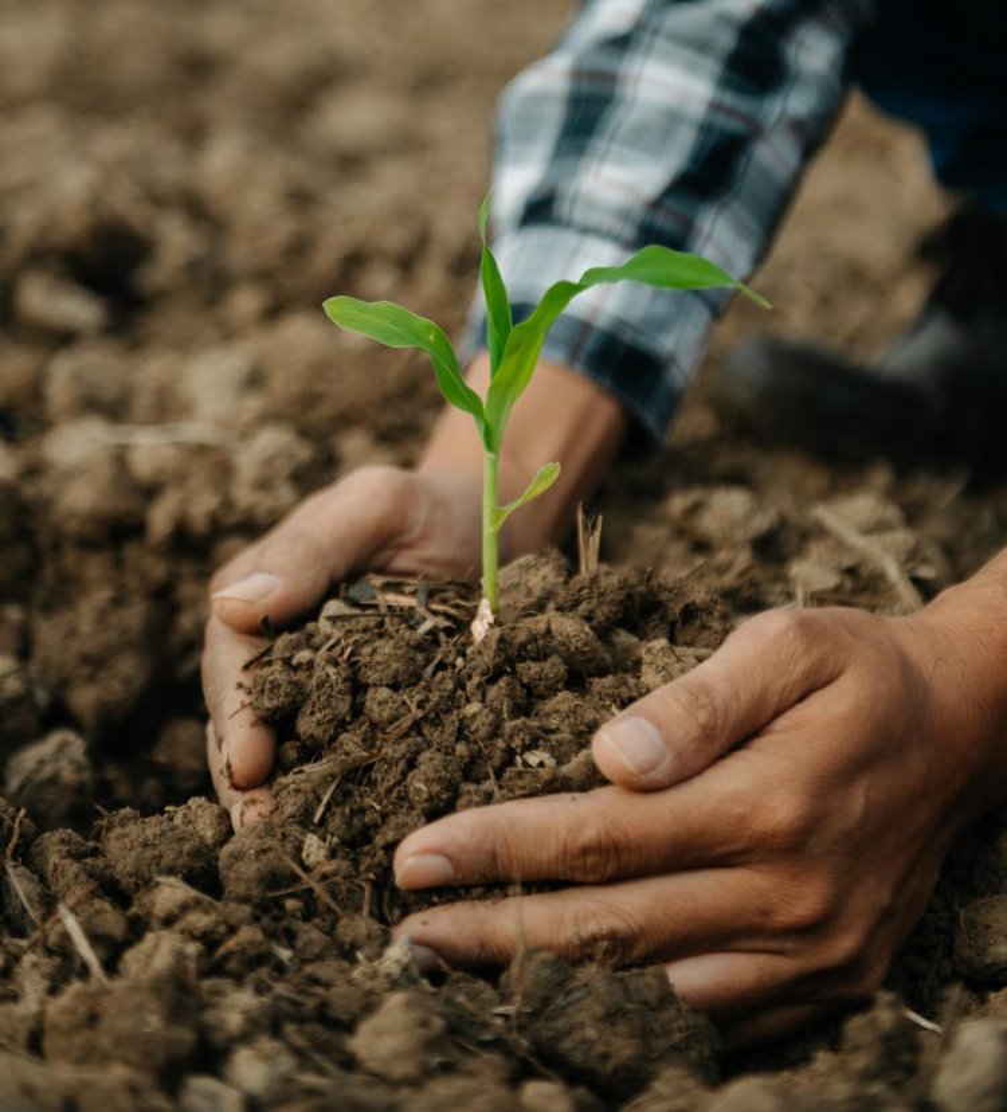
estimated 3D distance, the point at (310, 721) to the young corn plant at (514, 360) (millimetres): 118
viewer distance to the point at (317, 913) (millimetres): 493
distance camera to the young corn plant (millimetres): 505
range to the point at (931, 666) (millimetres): 515
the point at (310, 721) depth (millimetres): 517
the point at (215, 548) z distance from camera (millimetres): 684
